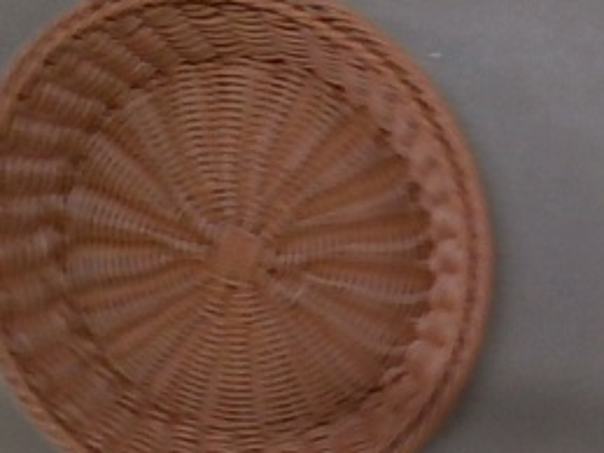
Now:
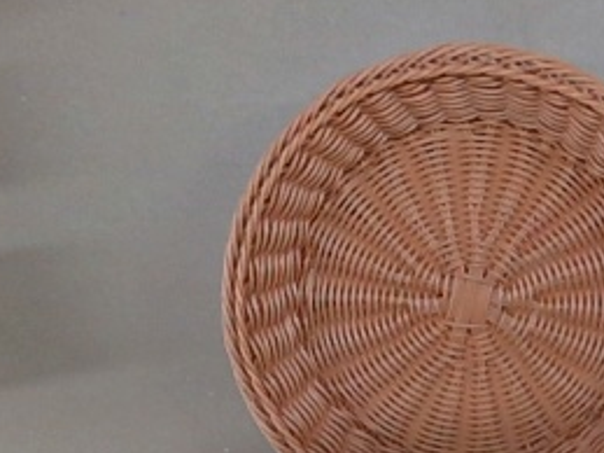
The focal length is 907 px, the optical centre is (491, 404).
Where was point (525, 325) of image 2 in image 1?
[293, 295]
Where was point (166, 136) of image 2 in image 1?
out of view
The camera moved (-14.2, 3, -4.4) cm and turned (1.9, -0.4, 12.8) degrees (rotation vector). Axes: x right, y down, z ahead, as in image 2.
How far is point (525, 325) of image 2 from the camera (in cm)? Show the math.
In image 1: (293, 295)
Lens distortion: small
Corrected for the turn = (293, 295) rotated by (-1.9, 0.4, -12.8) degrees = (284, 371)
Shift in x = 284 - 525 = -241 px
Pixels from centre = 284 - 491 = -207 px
Depth = (focal length * move right - pixels from centre * move ahead) / shift = (907 * (-14.2) - (-207) * (-4.4)) / (-241) = (-12879.4 - 910.8) / (-241) = -13790.2 / (-241) = 57.2 cm
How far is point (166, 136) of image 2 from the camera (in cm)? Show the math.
In image 1: out of view, so can't triangulate
Depth by eye: about 56.8 cm
